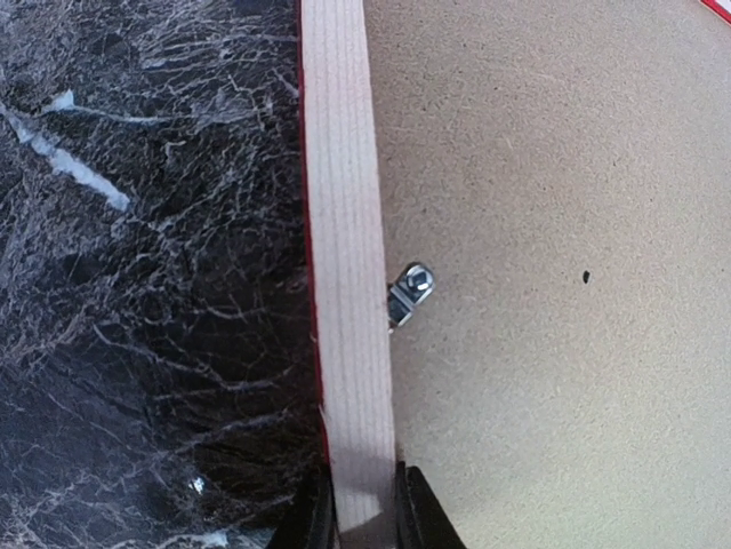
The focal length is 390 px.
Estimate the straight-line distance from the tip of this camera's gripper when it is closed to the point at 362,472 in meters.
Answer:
0.014

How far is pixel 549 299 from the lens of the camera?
4.00 inches

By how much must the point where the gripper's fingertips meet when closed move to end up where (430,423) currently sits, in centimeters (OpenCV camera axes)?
(1.7, -1.5, 0.6)

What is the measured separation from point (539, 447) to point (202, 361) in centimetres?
10.2

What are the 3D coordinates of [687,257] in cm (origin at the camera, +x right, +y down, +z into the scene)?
(12.7, -0.7, 11.2)

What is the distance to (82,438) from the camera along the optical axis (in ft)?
0.292

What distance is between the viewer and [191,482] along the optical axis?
96 mm

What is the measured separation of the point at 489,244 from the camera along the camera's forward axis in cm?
9.8

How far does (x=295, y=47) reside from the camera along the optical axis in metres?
0.098

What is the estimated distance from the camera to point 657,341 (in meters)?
0.110

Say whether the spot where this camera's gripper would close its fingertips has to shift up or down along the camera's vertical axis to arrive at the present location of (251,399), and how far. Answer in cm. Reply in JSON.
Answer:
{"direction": "up", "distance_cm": 2.1}

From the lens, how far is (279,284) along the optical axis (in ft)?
0.326

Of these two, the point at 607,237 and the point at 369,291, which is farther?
the point at 607,237

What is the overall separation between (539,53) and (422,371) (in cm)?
10.2

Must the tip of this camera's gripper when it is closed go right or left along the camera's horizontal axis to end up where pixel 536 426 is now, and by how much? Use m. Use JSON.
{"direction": "right", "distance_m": 0.052}

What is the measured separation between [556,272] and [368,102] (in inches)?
2.72

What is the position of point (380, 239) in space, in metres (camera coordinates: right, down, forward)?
(0.005, -0.007, 0.081)

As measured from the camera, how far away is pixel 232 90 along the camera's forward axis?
0.095 metres

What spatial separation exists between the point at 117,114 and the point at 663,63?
0.652ft

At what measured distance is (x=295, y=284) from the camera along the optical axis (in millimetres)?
100

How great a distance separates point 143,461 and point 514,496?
0.114 meters

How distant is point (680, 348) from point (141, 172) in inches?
7.56

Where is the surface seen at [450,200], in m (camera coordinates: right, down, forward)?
(0.024, -0.019, 0.096)
